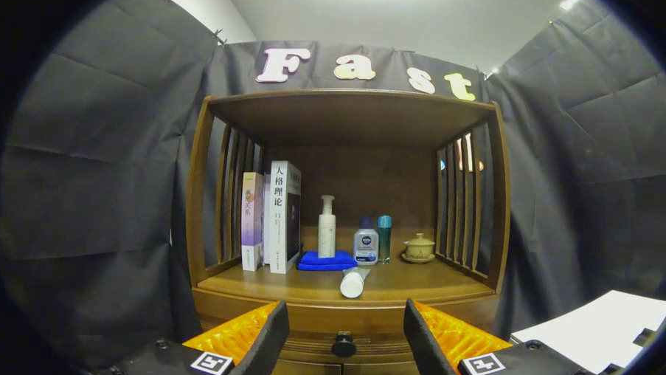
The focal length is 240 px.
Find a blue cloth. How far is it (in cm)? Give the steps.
Location: (338, 263)
Edges: (300, 260), (354, 260)
Size in the image = 354 - 300 = 54 px
Real size ≈ 12.2 cm
Depth = focal length · real size / size in the image = 240 · 12.2 / 54 = 54.2 cm
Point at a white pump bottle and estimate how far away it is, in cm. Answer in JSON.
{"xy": [326, 220], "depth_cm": 59.0}
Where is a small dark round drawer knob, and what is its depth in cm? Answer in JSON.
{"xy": [342, 348], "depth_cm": 28.8}
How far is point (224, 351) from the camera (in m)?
0.077
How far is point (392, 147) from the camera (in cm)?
69.6
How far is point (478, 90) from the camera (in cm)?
138.4
